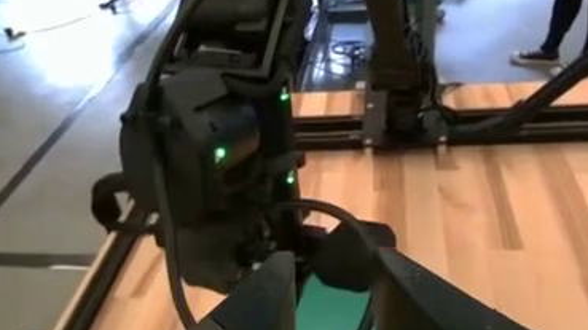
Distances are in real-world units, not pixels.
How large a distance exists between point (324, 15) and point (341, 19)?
0.135 meters

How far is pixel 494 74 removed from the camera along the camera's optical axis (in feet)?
9.546

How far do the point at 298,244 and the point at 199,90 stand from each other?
13.6 cm

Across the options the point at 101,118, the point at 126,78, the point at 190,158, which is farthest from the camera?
the point at 126,78

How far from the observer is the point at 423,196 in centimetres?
71.1

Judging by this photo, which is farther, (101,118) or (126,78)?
(126,78)

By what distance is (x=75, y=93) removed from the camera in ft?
11.241

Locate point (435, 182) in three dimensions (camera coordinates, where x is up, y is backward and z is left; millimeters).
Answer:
(-25, -731, -199)

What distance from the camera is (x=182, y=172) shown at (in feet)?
0.932

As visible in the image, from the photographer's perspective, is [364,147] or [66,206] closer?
[364,147]

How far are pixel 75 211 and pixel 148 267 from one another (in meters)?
1.874

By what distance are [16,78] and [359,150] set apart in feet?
12.173

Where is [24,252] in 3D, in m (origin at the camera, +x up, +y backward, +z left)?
(-0.372, -2.141, 1.145)

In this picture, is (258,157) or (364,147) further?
(364,147)

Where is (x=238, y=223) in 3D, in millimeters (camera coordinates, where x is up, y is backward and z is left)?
(-35, -307, 34)

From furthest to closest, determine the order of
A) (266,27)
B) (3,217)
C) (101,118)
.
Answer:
(101,118) → (3,217) → (266,27)

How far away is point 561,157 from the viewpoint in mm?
746

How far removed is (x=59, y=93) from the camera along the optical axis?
3461mm

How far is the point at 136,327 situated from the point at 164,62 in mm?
383

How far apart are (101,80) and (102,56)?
452mm

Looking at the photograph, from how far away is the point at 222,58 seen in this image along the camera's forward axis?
0.316 metres

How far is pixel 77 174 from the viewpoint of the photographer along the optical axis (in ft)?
8.539

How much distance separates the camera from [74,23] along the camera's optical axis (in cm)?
467.3
